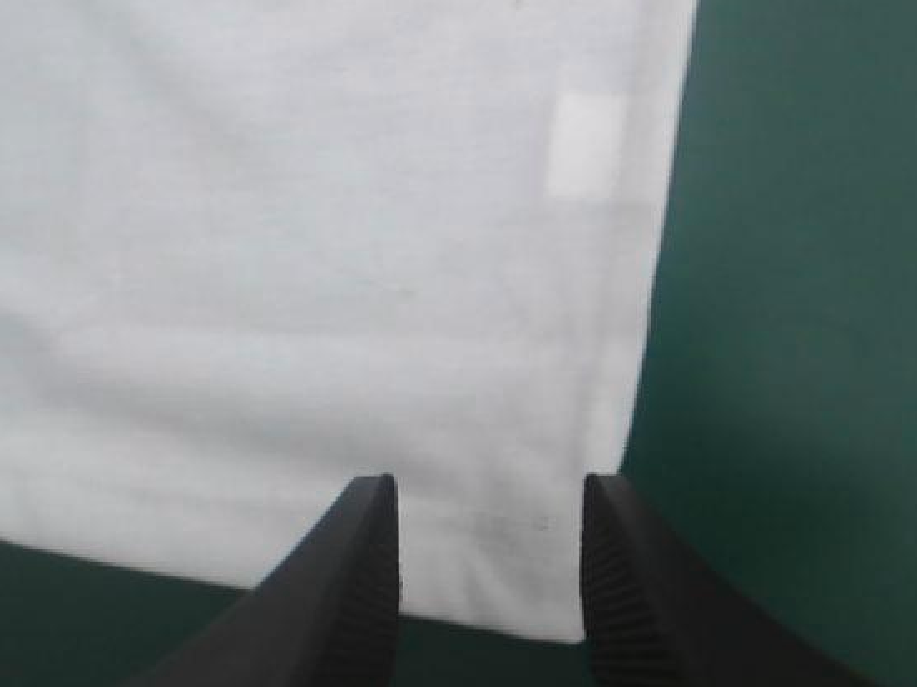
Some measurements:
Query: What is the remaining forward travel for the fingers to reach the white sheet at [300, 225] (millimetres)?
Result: Still 60 millimetres.
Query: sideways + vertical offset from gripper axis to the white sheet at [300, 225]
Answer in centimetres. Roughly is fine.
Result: The gripper should go 4 centimetres to the left and 3 centimetres up.
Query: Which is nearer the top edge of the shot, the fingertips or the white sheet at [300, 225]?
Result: The white sheet at [300, 225] is nearer the top of the shot than the fingertips.
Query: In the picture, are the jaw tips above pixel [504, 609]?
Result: Yes.
